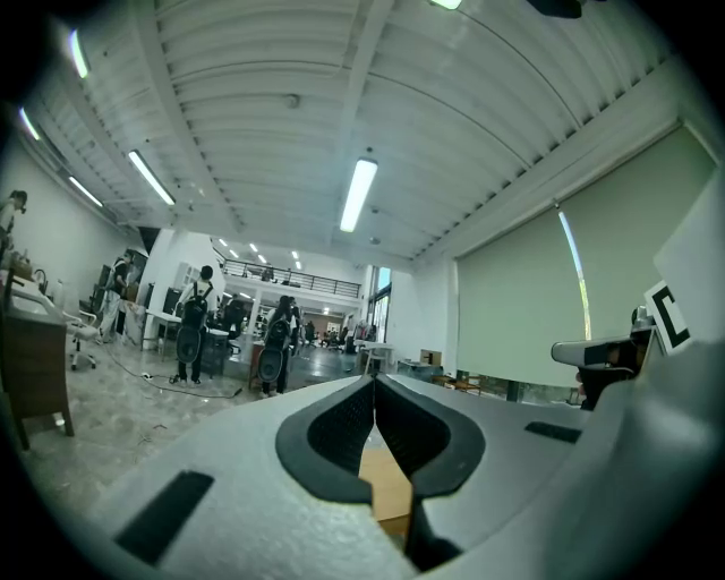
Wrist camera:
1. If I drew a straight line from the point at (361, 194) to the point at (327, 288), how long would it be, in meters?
Approximately 4.503 meters.
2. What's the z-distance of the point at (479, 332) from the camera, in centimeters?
Approximately 205.4 centimeters.
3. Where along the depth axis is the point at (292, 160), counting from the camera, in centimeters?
Approximately 155.7 centimeters.
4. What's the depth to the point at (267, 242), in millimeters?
Approximately 2991 millimeters.
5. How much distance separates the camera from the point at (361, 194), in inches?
Approximately 64.7 inches.
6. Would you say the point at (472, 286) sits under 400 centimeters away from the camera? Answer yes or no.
Yes.
